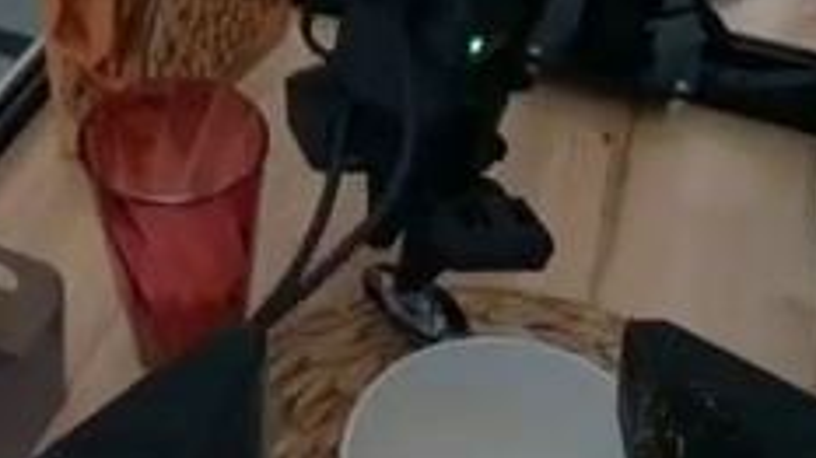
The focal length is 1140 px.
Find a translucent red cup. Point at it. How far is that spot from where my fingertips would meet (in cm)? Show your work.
Where the fingertips would meet: pixel (466, 384), depth ~ 11.0 cm
Translucent red cup: pixel (169, 134), depth ~ 58.0 cm
Forward = object depth - fingertip depth = 58.0 - 11.0 = 47.0 cm
Right of the fingertips ~ -10.8 cm
Down from the fingertips ~ -4.6 cm
Total distance = sqrt(forward**2 + right**2 + down**2) = sqrt(47.0**2 + (-10.8)**2 + (-4.6)**2) = 48.4 cm
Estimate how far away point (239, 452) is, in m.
0.09
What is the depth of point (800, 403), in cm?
8.7
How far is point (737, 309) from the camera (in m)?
0.69
